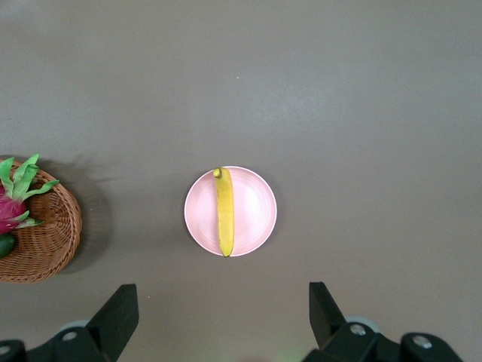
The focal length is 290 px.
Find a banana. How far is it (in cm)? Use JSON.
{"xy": [221, 173], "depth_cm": 56.5}
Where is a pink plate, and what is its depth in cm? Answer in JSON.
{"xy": [254, 203], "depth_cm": 63.9}
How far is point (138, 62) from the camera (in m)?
0.598
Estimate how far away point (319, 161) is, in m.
0.637
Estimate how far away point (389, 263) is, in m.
0.675
